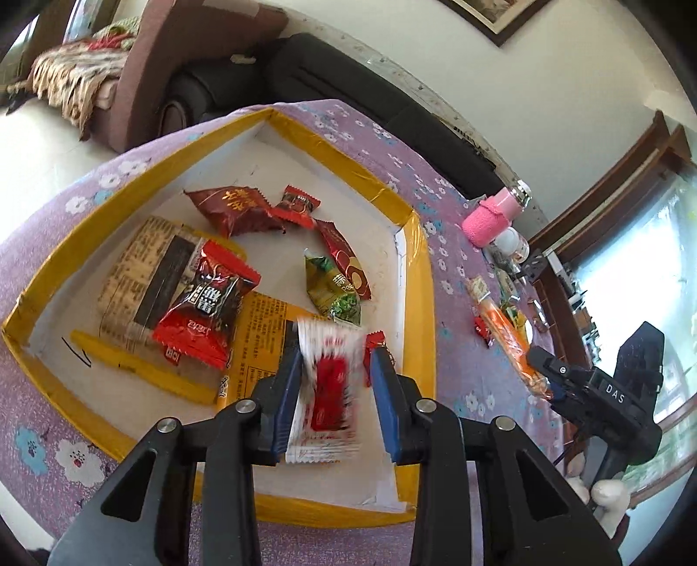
How far from the camera would you say point x=229, y=288 is?

about 5 inches

If you measured from the camera, would point x=258, y=344 or point x=416, y=76 be closer?

point x=258, y=344

ok so point x=371, y=479 and point x=419, y=119, which one is further away from the camera in this shot

point x=419, y=119

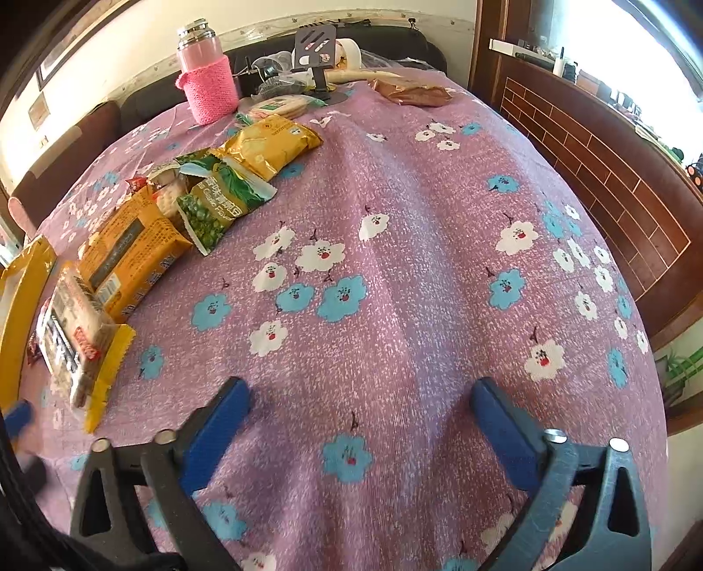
How far from the camera would you say point x=168, y=251 is?

about 5 inches

If you measured from the camera, would point x=337, y=403 or point x=297, y=251 be closer?

point x=337, y=403

ok so point x=310, y=204 and point x=314, y=406, which one is further away from the camera in this shot

point x=310, y=204

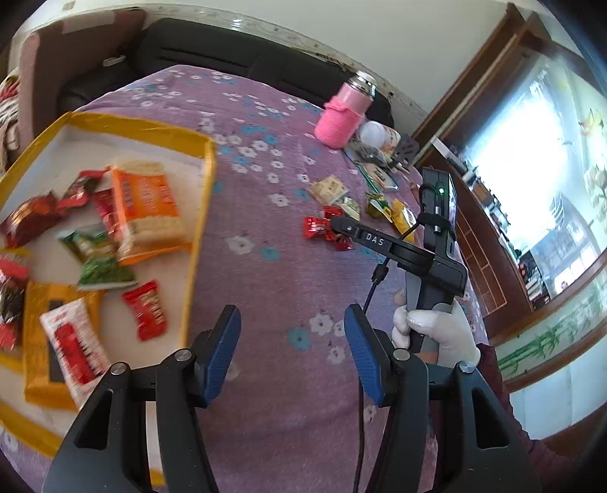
How far from the camera would you say point x=311, y=246 is?

about 11 inches

If you measured from the camera, would point x=385, y=283 or point x=354, y=376 be closer?

point x=354, y=376

ok so point x=331, y=118 and point x=297, y=61, which one is further away from the camera in this shot

point x=297, y=61

